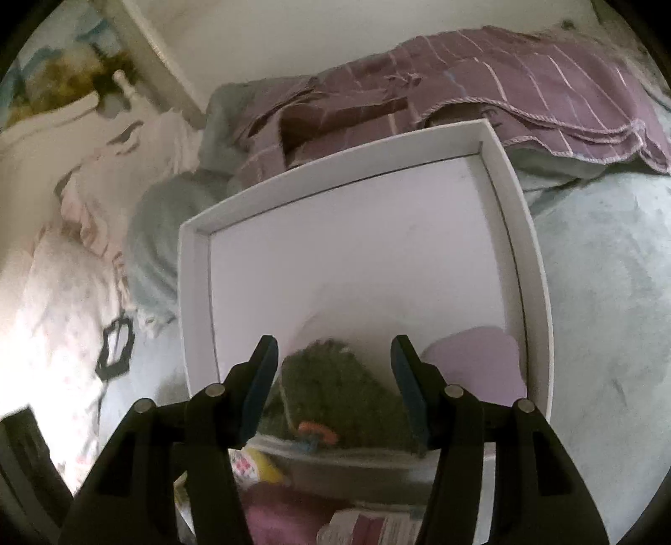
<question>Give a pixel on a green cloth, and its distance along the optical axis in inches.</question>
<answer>(336, 394), 5.1 inches</answer>
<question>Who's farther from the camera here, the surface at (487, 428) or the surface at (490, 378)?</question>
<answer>The surface at (490, 378).</answer>
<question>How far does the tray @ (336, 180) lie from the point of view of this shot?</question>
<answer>~7.2 inches.</answer>
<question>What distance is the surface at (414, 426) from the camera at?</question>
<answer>~3.0 inches.</answer>
